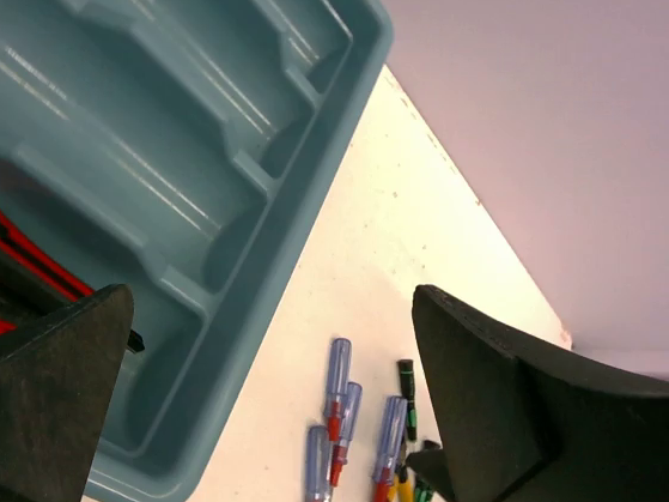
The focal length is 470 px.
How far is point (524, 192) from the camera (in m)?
0.736
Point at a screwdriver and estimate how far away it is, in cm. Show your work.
Pixel: (340, 355)
Edges: (330, 439), (342, 338)
Size in pixels = √((342 − 330)² + (439 − 338)²) = 102 px
Actual size ≈ 10.0 cm
Distance from the camera = focal length × actual size / size in pixels = 470 × 10.0 / 102 = 46.1 cm
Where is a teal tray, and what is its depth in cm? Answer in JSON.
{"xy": [154, 103], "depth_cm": 34.8}
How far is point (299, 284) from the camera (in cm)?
47.7
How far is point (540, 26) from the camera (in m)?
0.537
